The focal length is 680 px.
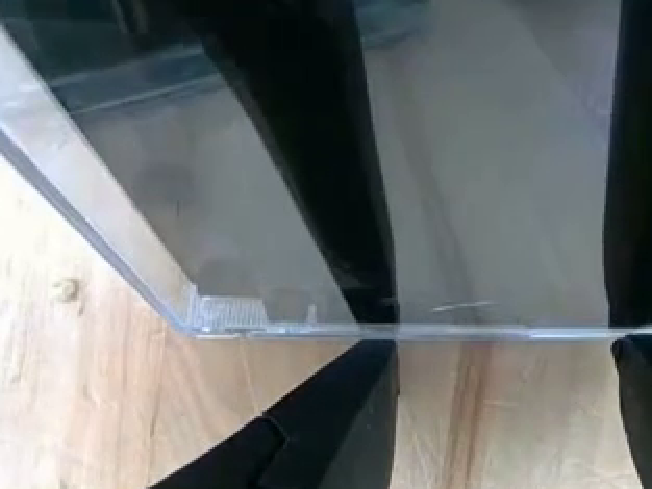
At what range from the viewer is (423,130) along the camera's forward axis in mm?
64

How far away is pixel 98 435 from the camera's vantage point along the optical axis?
104 mm

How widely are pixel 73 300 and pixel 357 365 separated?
0.137 feet

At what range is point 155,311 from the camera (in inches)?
4.08

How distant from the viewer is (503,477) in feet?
0.31

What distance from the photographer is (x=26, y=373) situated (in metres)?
0.10

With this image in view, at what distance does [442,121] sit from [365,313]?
0.04 metres

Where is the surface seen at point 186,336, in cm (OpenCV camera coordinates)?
(-2.0, 1.3, 10.2)

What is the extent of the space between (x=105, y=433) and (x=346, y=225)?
0.05 m

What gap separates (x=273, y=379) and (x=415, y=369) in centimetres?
2.1

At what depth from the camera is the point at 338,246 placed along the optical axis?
8.5cm

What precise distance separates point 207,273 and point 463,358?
3.8cm

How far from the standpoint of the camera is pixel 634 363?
9.1 cm

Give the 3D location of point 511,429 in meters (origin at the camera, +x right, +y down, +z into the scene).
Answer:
(0.027, 0.027, 0.095)

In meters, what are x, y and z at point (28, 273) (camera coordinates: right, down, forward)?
(-0.041, 0.004, 0.103)

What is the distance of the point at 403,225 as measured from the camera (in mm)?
79

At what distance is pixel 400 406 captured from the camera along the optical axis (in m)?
0.10

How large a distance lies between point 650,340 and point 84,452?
0.08m
